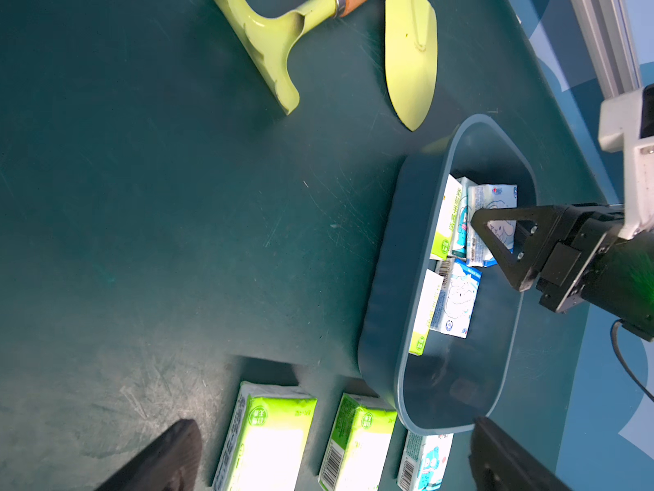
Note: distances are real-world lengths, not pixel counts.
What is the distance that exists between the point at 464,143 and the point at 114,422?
1.009 feet

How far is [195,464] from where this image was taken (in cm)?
8.7

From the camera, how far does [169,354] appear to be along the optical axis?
0.538 ft

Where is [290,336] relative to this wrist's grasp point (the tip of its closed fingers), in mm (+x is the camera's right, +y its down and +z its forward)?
(-31, 9, 113)

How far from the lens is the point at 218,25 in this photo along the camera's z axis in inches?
6.70

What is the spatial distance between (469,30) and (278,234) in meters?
0.29

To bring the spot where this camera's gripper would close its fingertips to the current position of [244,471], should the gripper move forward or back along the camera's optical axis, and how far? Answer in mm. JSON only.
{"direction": "forward", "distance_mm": 72}

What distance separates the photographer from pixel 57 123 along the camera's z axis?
0.447 ft

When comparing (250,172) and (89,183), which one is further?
(250,172)

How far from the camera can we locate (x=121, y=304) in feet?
0.50

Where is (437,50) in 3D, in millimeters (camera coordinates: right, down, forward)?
(104, -169, 261)

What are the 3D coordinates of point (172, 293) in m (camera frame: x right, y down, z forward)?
(-0.091, 0.027, 0.164)

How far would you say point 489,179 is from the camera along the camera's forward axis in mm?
278

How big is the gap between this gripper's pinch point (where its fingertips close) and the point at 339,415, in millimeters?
159

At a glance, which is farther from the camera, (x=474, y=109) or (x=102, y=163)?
(x=474, y=109)

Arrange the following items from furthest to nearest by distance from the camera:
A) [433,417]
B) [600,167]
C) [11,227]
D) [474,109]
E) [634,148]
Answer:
[600,167], [474,109], [433,417], [634,148], [11,227]

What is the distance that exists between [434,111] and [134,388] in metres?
0.32

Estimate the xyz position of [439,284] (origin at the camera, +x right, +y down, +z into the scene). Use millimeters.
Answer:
(105, 35, 251)

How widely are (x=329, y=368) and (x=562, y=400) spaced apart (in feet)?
2.05

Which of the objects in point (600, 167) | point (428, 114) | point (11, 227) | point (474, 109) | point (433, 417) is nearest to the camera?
point (11, 227)

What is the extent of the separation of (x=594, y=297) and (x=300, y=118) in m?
0.23

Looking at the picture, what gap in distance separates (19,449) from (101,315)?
2.63 inches

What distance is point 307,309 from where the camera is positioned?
0.693 feet

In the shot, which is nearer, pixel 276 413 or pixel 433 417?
pixel 276 413

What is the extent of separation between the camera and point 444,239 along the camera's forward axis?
0.814 feet

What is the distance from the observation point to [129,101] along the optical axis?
0.492 feet

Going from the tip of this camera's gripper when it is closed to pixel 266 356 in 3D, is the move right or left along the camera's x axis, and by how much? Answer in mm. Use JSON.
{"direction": "left", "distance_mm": 46}
